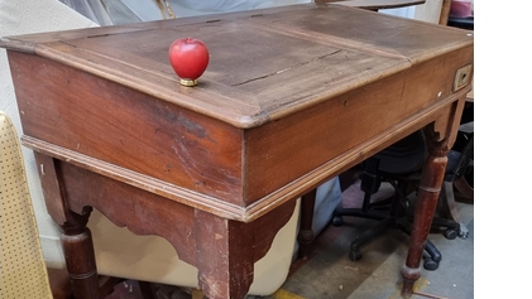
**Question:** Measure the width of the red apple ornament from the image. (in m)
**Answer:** My estimate is 0.07 m.

